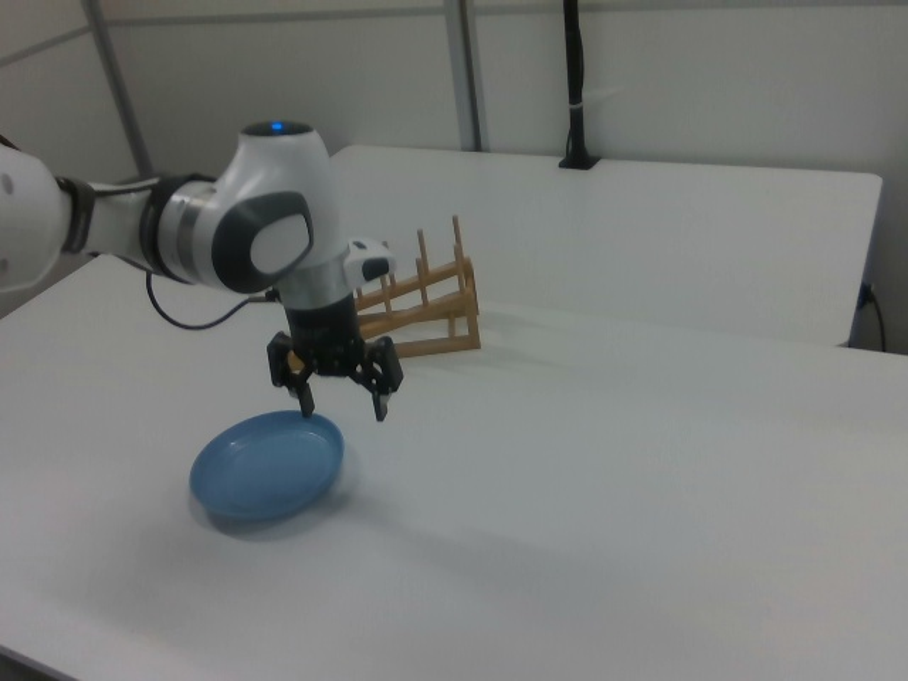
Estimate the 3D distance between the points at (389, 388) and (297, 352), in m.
0.110
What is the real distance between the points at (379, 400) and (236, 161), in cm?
31.7
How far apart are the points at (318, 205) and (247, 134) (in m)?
0.093
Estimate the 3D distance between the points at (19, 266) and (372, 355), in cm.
41.4
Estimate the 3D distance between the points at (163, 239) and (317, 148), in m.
0.166
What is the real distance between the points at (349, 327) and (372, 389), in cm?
8.2
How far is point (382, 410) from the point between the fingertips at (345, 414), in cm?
5.3
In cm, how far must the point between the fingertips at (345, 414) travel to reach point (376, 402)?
5.7
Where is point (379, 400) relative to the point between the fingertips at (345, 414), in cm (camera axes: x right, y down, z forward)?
4.3, -1.9, -3.4
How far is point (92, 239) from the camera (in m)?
0.764
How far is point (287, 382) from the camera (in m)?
0.991
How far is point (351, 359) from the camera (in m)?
0.944
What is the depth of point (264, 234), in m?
0.767
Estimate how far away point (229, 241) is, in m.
0.751
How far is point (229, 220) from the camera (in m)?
0.752
